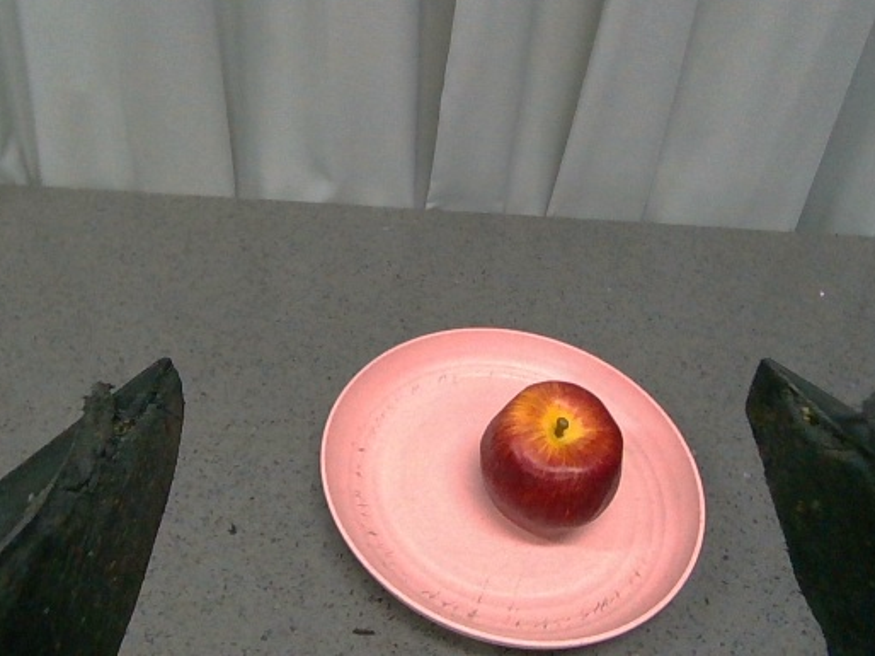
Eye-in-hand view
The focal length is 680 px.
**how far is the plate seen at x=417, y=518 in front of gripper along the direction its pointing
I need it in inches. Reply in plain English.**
Approximately 7.4 inches.

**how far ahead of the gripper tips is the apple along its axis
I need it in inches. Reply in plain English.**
About 7.3 inches, forward only.

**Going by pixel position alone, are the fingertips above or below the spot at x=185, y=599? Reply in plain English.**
In the image, the fingertips are above the spot at x=185, y=599.

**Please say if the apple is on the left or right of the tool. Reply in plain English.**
From what I can see, right.

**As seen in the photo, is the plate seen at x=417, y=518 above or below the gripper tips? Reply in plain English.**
In the photo, the plate seen at x=417, y=518 is below the gripper tips.

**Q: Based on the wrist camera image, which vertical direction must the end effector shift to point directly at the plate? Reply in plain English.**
It's down.

